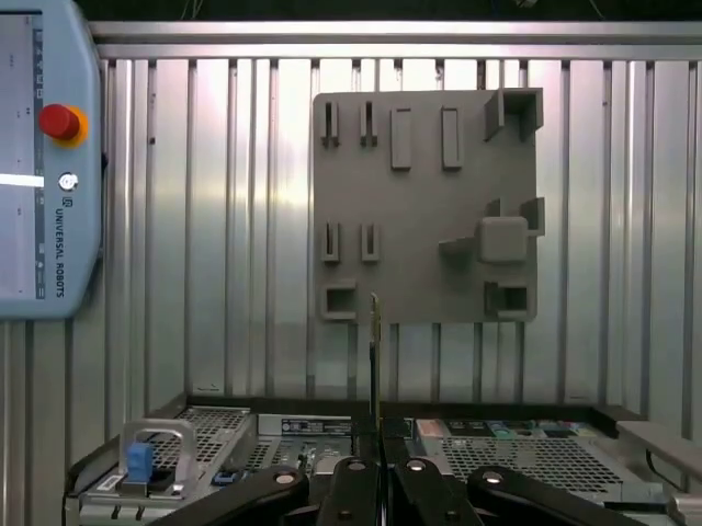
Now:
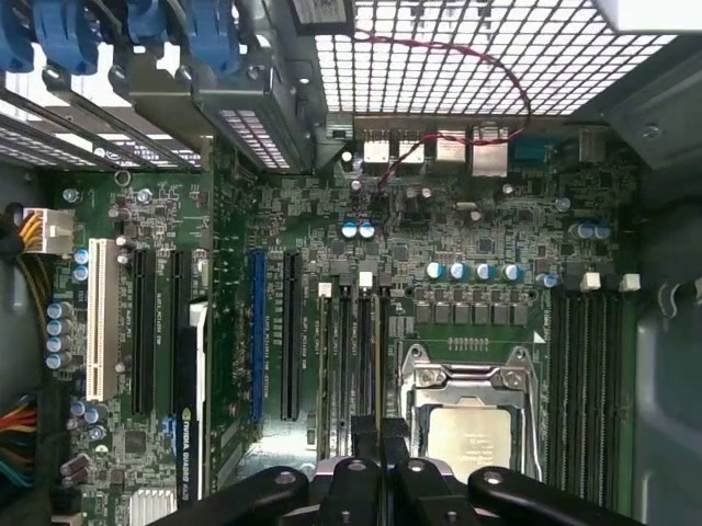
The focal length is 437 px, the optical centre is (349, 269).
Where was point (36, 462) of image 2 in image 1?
out of view
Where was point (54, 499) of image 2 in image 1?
out of view
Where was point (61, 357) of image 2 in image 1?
out of view
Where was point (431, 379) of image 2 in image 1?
out of view
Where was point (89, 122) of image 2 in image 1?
hidden
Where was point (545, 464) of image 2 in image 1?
out of view
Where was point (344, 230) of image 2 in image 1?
hidden
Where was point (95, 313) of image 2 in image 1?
out of view
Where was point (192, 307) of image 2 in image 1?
out of view
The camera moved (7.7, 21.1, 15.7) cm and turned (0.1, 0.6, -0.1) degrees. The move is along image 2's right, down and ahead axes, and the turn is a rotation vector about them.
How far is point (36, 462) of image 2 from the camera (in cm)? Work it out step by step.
Match in image 1: out of view, so can't triangulate
Estimated depth ~ 21.6 cm
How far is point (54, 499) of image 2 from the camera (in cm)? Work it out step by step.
Match in image 1: out of view, so can't triangulate
Estimated depth ~ 23.1 cm
